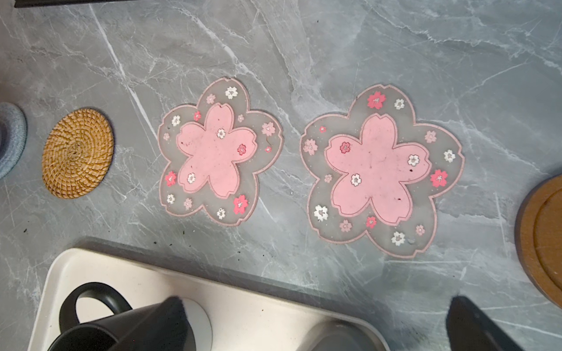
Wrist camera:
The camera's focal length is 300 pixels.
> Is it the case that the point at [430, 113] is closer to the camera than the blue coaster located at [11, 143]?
Yep
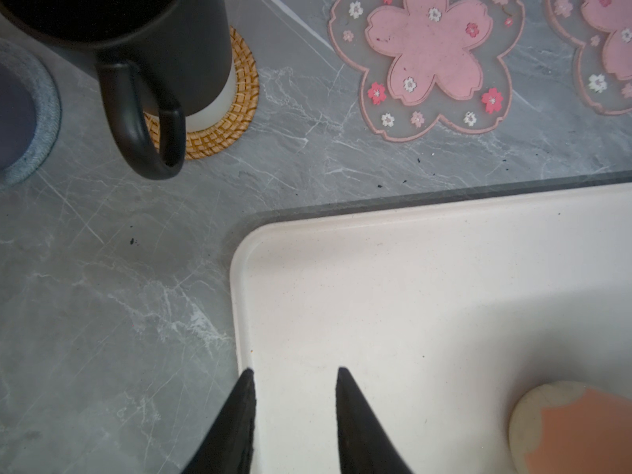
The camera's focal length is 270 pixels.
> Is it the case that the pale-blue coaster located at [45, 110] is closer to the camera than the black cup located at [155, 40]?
Nope
